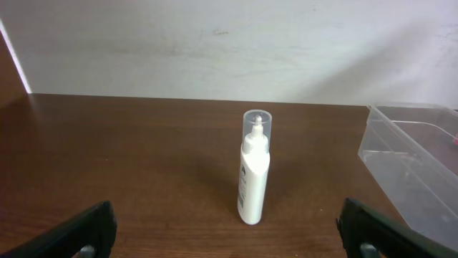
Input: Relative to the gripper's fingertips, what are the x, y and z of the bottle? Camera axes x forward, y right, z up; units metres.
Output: (0.150, 0.027, 0.006)
